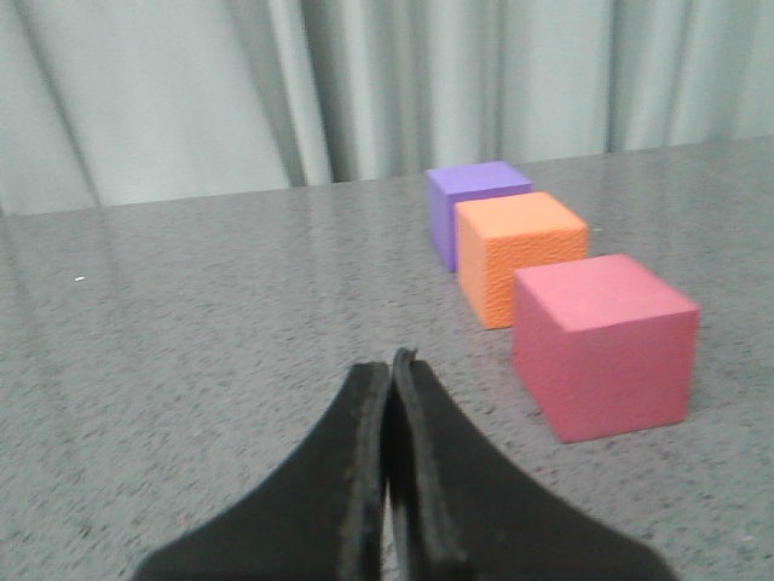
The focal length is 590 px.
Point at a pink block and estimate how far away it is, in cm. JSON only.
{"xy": [602, 332], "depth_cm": 23.8}
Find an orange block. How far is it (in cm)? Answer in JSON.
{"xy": [512, 233], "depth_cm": 33.0}
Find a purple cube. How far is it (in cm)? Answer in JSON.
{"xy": [455, 184], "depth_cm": 41.7}
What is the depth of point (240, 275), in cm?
44.8
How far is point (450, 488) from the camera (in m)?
0.072
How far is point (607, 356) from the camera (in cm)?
24.4
